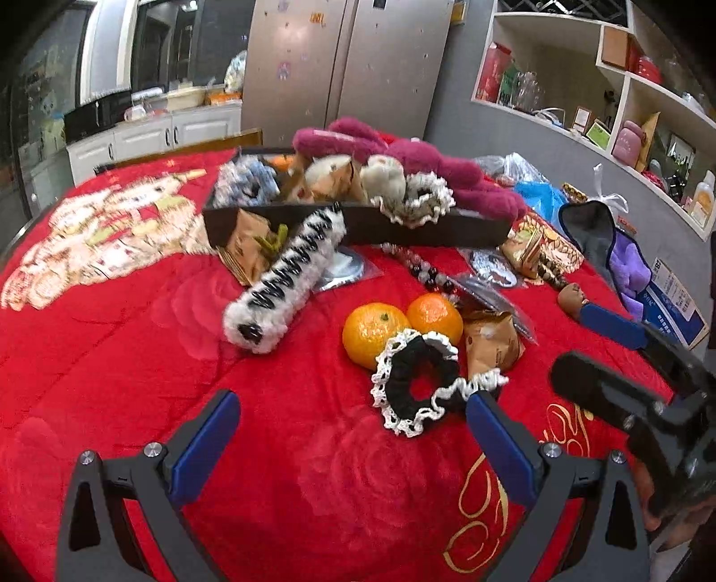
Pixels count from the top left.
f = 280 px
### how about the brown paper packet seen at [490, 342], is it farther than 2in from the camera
yes

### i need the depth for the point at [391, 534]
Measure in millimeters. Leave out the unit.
89

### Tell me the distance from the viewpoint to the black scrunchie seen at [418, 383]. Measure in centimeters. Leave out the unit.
14.8

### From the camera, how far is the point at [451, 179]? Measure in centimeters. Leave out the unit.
26.6

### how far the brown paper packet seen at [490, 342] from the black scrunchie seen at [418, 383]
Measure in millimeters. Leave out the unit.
51

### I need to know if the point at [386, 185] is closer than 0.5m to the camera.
yes

